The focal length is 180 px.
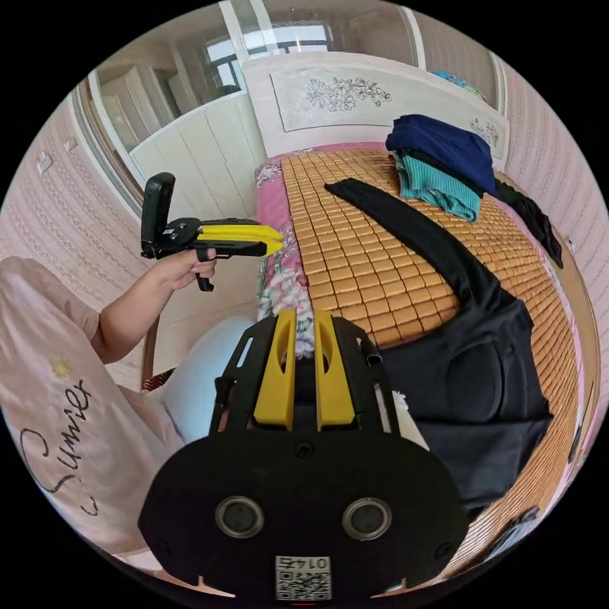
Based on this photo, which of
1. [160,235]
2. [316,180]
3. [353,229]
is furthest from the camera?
[316,180]

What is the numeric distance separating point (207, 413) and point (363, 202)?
61.2 centimetres

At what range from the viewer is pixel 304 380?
0.245 meters

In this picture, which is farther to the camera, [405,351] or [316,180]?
[316,180]

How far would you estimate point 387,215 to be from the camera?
0.374 meters

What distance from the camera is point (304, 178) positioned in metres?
0.513

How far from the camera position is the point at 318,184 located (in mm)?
480

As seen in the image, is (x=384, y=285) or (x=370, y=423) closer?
(x=370, y=423)

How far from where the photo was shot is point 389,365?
23.2cm

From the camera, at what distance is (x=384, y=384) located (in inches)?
2.73

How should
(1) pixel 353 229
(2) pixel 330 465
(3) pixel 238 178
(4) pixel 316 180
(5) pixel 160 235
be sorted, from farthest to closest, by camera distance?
(3) pixel 238 178 > (4) pixel 316 180 > (1) pixel 353 229 > (5) pixel 160 235 > (2) pixel 330 465

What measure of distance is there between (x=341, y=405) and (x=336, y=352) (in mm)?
27

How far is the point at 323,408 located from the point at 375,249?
1.131ft

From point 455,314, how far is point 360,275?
194mm

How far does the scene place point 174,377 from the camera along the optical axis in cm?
31.5

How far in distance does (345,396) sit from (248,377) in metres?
0.041

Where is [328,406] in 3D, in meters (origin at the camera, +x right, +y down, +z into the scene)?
(0.008, 0.036, 0.061)

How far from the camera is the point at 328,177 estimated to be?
19.66 inches

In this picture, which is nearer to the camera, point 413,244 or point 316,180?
point 413,244

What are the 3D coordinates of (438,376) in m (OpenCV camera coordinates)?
(0.198, 0.100, 0.213)

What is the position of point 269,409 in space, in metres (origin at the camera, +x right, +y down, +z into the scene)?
(-0.014, 0.037, 0.060)

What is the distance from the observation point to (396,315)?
271mm

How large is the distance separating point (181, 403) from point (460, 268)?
651 mm
